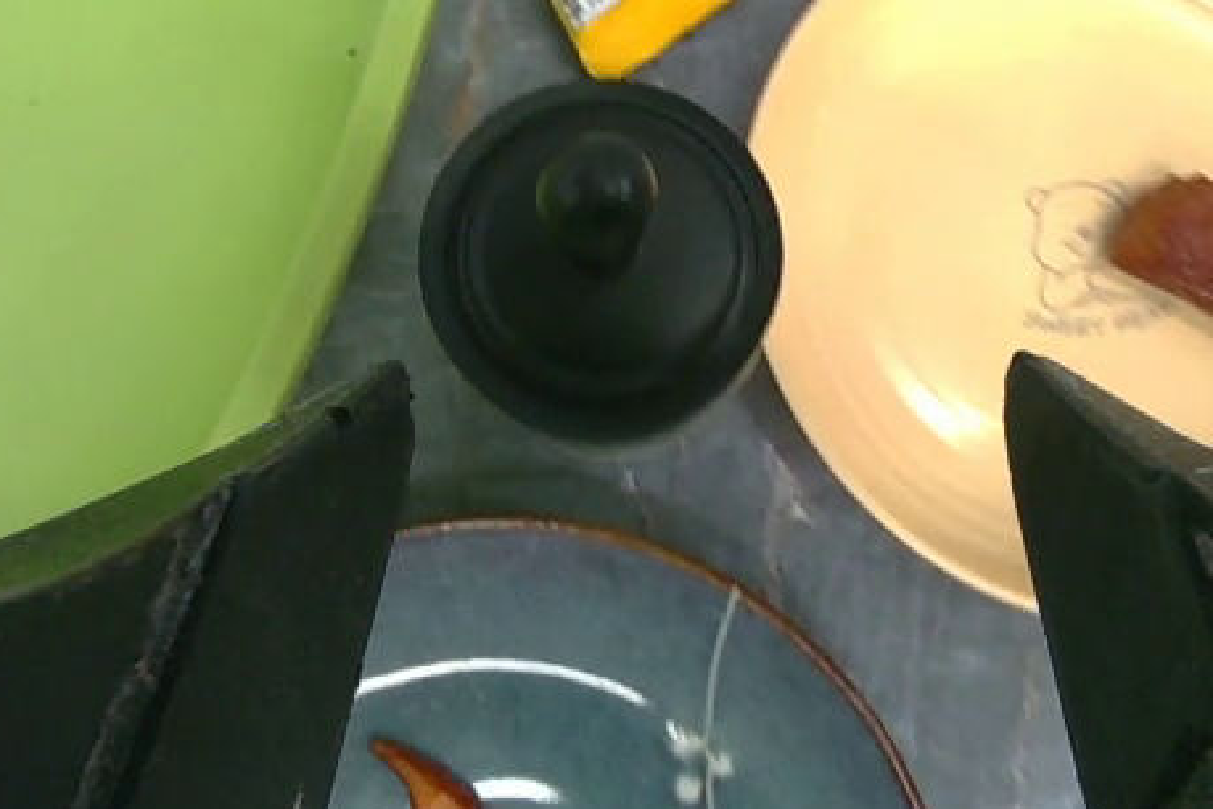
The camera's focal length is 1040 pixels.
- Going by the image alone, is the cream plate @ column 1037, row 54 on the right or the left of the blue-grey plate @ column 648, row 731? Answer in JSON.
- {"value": "right"}
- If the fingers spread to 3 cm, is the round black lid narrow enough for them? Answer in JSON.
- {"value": false}
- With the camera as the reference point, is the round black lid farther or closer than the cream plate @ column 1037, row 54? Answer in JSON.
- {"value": "closer"}
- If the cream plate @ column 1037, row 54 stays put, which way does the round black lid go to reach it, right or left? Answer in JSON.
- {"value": "right"}
